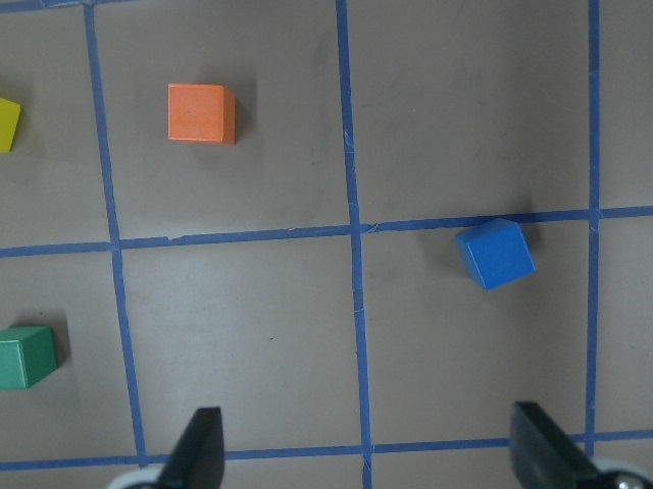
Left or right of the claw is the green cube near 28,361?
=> left
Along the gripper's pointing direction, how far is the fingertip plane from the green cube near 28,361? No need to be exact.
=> 11 inches more.
